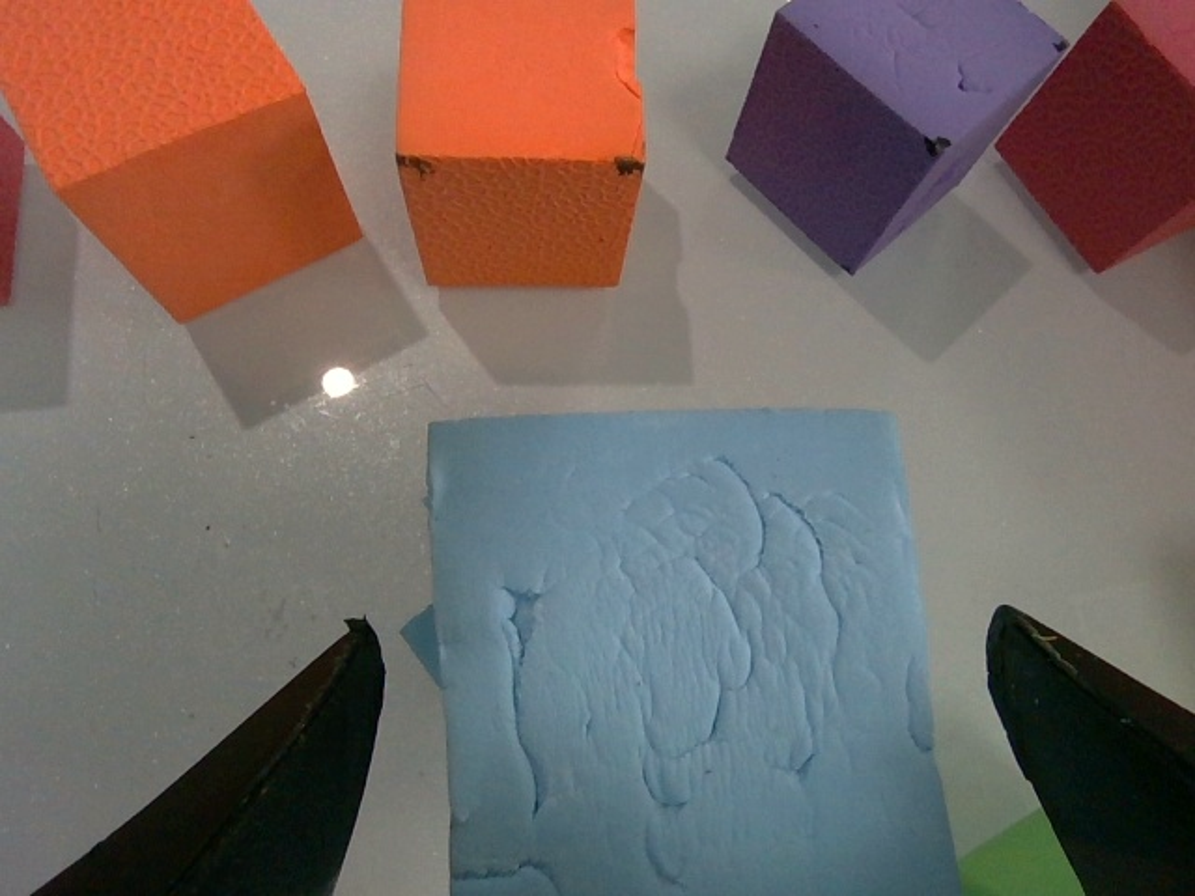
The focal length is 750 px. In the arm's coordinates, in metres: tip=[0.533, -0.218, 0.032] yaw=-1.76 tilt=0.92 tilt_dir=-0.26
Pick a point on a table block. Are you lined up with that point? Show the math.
Table block: at (520, 103)
Going straight down, the gripper lands at: (662, 616)
Error right in the image ≈ -0.025 m
Error up in the image ≈ 0.127 m
Image right, in the arm's axes = (cos(yaw), sin(yaw)) = (cos(-1.76), sin(-1.76)) = (-0.188, -0.982)
Image up, in the arm's axes = (-sin(yaw), cos(yaw)) = (0.982, -0.188)
Move = error right * image right + error up * image up = -0.025 * (-0.188, -0.982) + 0.127 * (0.982, -0.188) = (0.129, 0.001) m
Goal = tip + move = (0.533, -0.218) + (0.129, 0.001) = (0.662, -0.217) m
Length of the move = sqrt(0.129^2 + 0.001^2) = 0.129 m
Lined up (within 0.02 m)? 0.129 >= 0.02, so no
